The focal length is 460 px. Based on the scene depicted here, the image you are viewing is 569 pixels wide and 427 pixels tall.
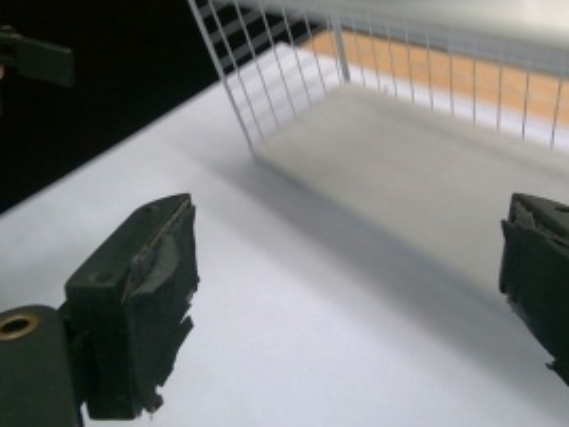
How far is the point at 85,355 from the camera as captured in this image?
0.230ft

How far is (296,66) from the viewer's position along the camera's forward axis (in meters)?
0.620

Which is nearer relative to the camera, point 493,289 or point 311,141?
point 493,289

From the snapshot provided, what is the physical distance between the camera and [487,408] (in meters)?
0.276

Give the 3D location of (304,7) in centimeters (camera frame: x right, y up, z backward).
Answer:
(1.3, 12.9, -28.4)

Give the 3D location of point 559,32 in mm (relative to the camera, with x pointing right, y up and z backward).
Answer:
(110, 72, -175)

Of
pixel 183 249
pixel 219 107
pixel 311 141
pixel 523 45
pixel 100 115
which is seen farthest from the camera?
pixel 100 115

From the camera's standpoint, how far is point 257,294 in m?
0.385

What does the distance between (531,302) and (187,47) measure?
4.315ft

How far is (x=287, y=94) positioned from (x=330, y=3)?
324 mm

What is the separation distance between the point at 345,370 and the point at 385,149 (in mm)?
218

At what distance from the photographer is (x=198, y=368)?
35.3 cm

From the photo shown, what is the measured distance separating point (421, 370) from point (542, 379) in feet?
0.238

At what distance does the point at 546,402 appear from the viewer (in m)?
0.267

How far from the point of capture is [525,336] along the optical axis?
0.297 meters

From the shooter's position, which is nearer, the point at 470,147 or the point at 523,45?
the point at 523,45

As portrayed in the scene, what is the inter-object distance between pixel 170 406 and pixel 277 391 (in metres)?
0.079

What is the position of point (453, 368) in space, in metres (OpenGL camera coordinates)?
(0.110, -0.101, -0.298)

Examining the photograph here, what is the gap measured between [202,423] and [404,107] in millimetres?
353

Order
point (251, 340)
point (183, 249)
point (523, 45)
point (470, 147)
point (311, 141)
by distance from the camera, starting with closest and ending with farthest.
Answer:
point (183, 249) → point (523, 45) → point (251, 340) → point (470, 147) → point (311, 141)

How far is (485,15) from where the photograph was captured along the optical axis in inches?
7.83

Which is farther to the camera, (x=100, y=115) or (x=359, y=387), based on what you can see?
(x=100, y=115)

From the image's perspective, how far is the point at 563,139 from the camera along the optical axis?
38.5 centimetres
